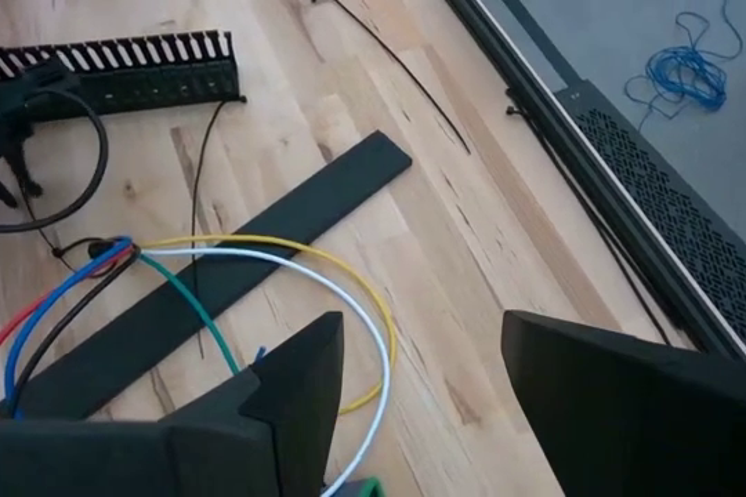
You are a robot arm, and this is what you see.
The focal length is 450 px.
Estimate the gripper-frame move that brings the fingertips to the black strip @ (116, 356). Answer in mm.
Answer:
218 mm to the left, 144 mm down, 200 mm forward
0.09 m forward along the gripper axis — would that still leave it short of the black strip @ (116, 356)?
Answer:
yes
